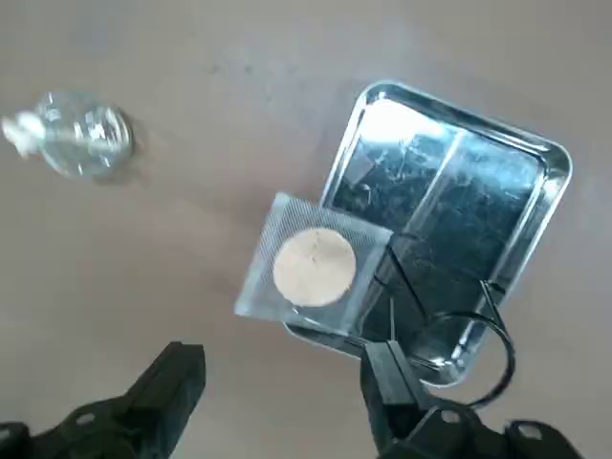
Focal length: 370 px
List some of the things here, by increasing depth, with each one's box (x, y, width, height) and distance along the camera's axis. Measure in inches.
silver metal tray: [289, 82, 283, 303]; 14.1 in
square wire gauze: [234, 193, 158, 142]; 14.2 in

